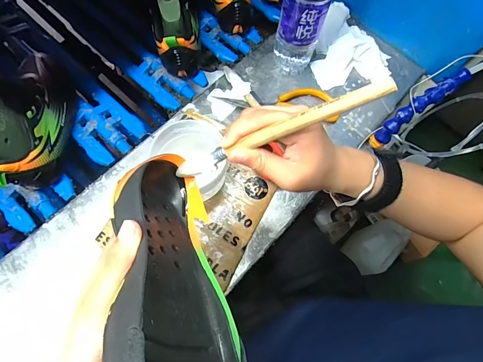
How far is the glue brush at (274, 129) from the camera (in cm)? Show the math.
Edge pixels: (176, 175), (394, 82)
Real size across the line of sight ≈ 17.9 cm
Size in the image = sqrt((394 - 176)^2 + (175 - 82)^2) = 237 px
Focal length ≈ 310 px
Depth = focal length * real size / size in the image = 310 * 17.9 / 237 = 23.4 cm
